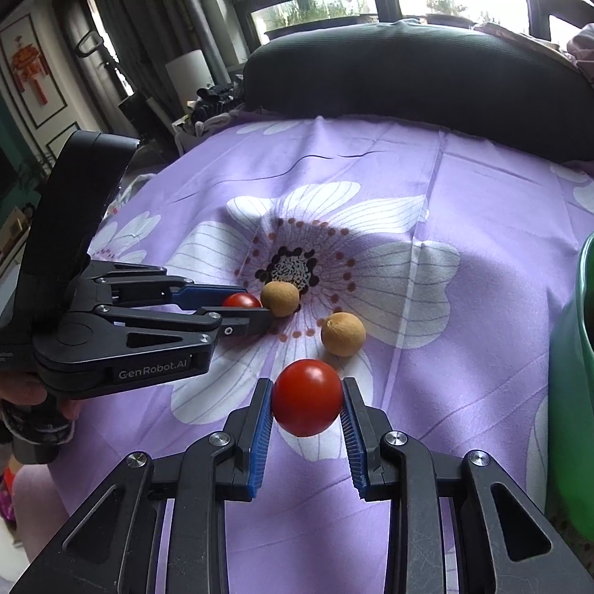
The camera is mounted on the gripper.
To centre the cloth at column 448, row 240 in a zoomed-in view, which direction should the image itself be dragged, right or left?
left

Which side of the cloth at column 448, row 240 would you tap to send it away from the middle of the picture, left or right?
left

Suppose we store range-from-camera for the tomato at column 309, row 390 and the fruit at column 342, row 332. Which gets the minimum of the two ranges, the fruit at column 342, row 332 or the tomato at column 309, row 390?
the tomato

